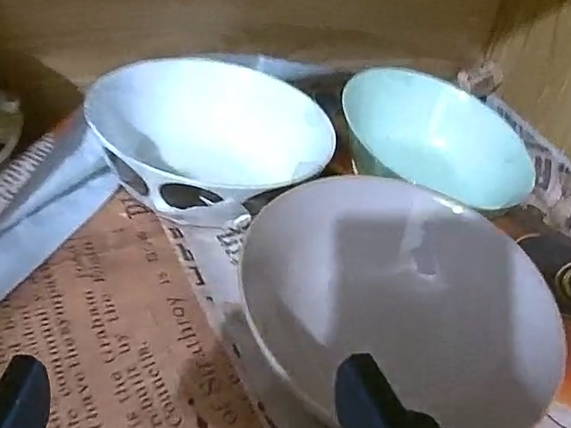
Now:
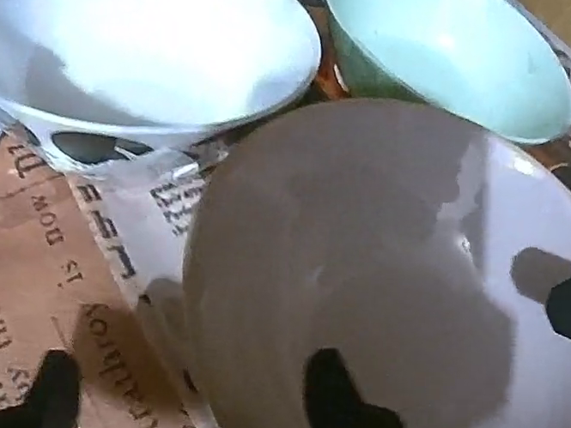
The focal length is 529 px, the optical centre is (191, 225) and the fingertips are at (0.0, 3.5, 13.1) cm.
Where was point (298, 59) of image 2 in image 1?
[320, 149]
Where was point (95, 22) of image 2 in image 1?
[183, 118]
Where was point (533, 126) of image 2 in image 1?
[504, 201]
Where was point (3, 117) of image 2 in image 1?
[124, 171]
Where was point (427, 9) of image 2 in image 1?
[425, 116]
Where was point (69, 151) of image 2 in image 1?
[168, 198]
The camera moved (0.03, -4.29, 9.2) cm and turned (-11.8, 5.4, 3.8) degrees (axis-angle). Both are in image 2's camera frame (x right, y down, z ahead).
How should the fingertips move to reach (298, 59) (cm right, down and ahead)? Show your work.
In image 1: (320, 149)
Lens distortion: small
Without the rotation = (320, 149) rotated by (11.8, -5.4, -3.8) degrees = (264, 28)
Shift in x = 264 − 298 = -34 px
Pixels from centre = 264 − 191 = 73 px
Depth = (focal length × move right − pixels from centre × move ahead) ÷ shift = (529 × 0.03 − 73 × 9.2) ÷ (-34) = (15.87 − 671.6) ÷ (-34) = -655.73 ÷ (-34) = 19.3 cm
Right of the camera ≈ 4.1 cm
Down from the camera ≈ -6.4 cm
From the fingertips = (right, down, depth) − fingertips = (4.1, -6.4, 19.3) − (0.0, 3.5, 13.1) = (4.1, -9.9, 6.2) cm
Is that point where the fingertips would close? no
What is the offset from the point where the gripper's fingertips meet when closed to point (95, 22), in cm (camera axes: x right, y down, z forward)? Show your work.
In image 1: (183, 118)
Lens distortion: too large to triangulate
Depth by eye ≈ 23.4 cm
Right of the camera ≈ -4.5 cm
Down from the camera ≈ -9.6 cm
From the fingertips = (right, down, depth) − fingertips = (-4.5, -9.6, 23.4) − (0.0, 3.5, 13.1) = (-4.5, -13.1, 10.3) cm
Is that point where the fingertips would close? no
